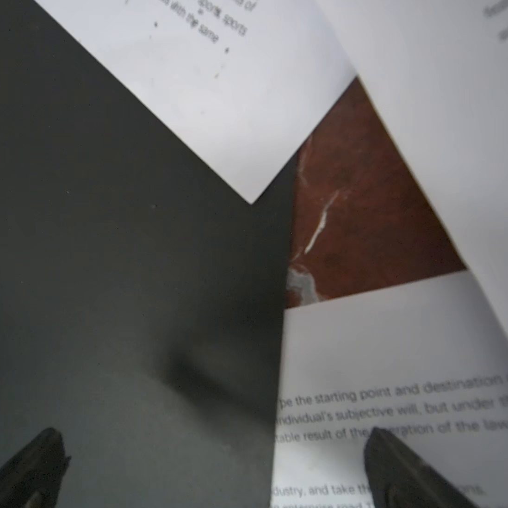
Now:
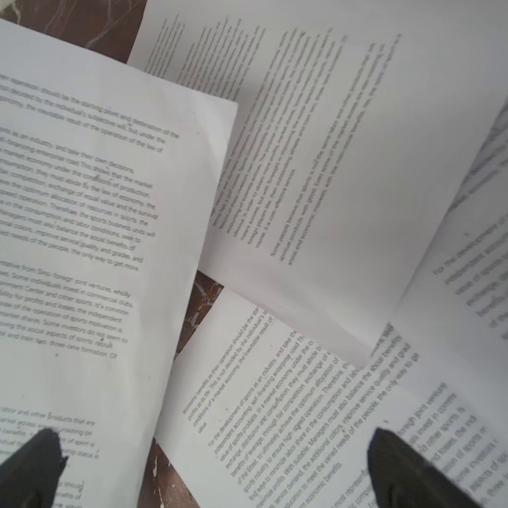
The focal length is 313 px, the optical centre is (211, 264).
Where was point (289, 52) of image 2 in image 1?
out of view
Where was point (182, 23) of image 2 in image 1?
out of view
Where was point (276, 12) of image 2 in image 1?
out of view
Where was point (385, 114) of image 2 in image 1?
out of view
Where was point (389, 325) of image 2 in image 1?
out of view
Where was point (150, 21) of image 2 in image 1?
out of view
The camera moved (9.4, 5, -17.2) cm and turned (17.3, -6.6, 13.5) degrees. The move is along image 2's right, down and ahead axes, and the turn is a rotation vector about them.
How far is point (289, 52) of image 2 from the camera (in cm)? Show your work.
In image 1: out of view, so can't triangulate
Depth ≈ 22.2 cm
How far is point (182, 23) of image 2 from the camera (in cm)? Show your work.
In image 1: out of view, so can't triangulate
Depth ≈ 27.9 cm
